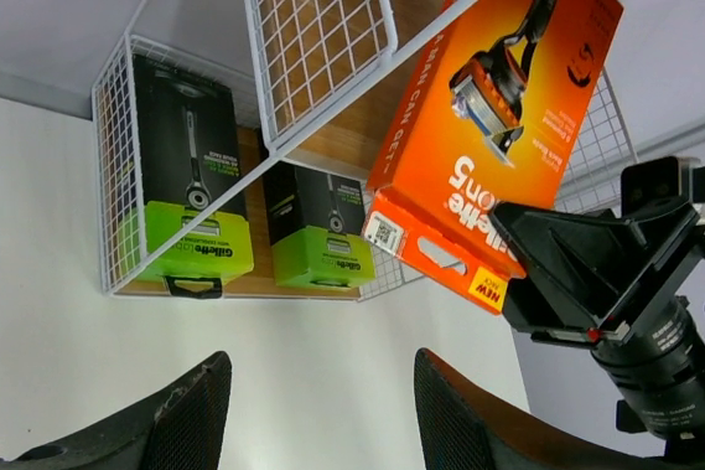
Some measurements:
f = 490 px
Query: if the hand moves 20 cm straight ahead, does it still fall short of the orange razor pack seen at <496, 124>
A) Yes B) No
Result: B
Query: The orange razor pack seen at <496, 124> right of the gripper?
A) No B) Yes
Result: B
